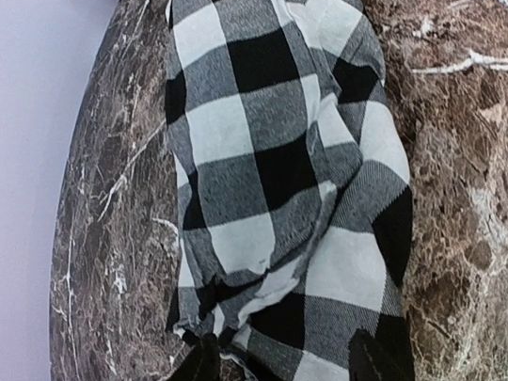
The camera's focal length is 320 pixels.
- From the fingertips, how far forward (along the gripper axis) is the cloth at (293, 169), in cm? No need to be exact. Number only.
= 11
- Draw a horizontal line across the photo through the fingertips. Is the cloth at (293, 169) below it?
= no
